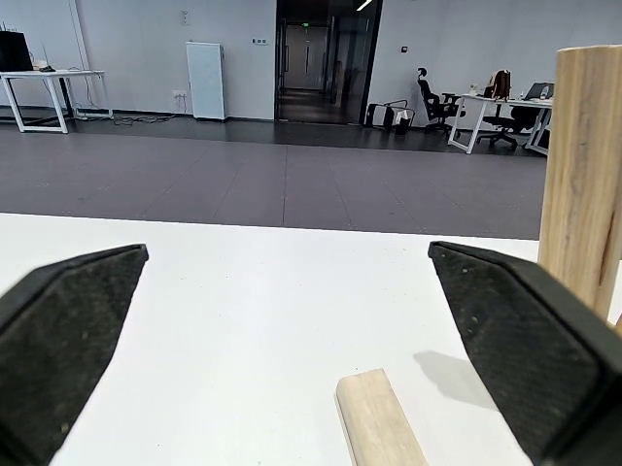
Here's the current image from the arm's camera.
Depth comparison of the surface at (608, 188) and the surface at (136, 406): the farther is the surface at (136, 406).
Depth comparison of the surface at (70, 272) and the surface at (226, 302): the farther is the surface at (226, 302).
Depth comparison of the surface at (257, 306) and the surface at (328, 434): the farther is the surface at (257, 306).
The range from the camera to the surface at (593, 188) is 6 in.
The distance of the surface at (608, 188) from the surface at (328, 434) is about 9 in.
